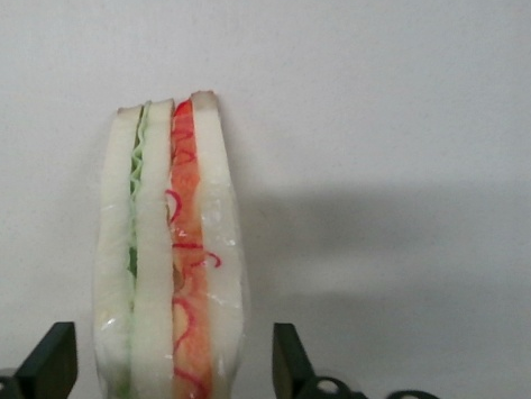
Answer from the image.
### Is the tray near <387, 147> positioned less than 7 centimetres from the arm's fingertips?
no

### What about the sandwich near <170, 260>, within 5 centimetres of the jaw tips?
yes

